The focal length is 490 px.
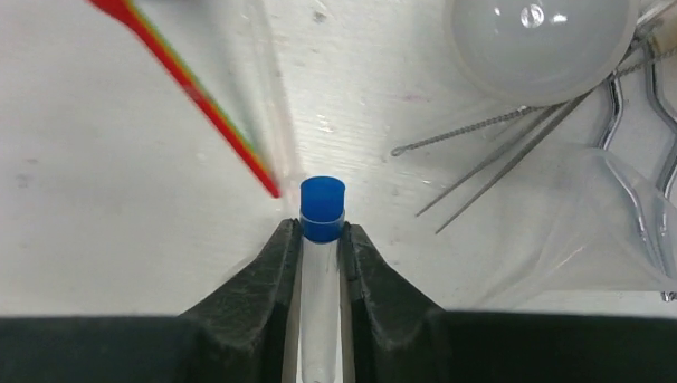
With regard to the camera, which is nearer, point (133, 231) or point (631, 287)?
point (631, 287)

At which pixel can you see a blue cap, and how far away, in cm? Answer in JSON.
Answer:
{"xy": [322, 207], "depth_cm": 13.4}

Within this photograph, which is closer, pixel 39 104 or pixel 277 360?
pixel 277 360

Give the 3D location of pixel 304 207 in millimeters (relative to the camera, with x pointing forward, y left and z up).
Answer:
(135, 9, -4)

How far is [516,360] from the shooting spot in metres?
0.03

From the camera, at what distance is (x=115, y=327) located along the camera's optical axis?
33 mm

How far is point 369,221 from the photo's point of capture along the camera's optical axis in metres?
0.24

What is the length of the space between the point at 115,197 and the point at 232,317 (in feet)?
0.72

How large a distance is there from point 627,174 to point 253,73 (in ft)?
0.56

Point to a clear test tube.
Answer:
(320, 316)

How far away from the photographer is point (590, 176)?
20.9 centimetres

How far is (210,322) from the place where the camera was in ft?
0.24

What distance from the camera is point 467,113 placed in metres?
0.21

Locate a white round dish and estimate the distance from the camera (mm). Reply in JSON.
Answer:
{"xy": [542, 9], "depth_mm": 176}

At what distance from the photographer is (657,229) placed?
0.691 ft

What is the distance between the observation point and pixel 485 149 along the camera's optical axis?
0.703 feet

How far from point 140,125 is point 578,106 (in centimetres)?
20.7

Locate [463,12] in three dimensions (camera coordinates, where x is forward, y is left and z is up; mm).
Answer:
(179, -47, 67)

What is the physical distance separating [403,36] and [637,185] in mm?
118

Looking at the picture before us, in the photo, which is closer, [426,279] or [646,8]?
[646,8]

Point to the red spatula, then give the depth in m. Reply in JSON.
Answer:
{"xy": [161, 48], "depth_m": 0.190}
